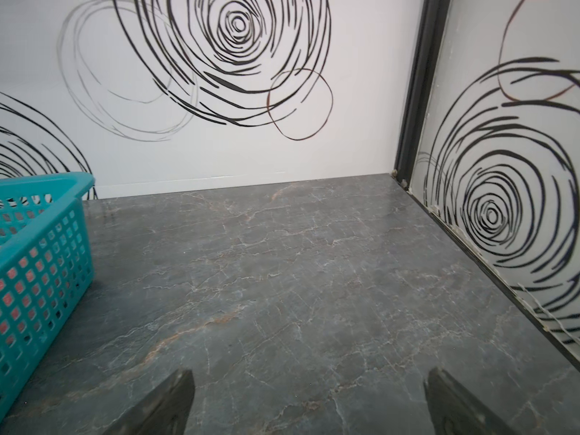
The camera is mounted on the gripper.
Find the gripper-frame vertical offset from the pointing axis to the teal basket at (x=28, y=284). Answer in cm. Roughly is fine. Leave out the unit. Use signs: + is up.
-4
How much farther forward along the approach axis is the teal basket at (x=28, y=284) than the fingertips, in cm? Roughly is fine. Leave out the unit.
8
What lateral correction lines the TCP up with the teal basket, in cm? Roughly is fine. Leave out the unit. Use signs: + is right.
-21
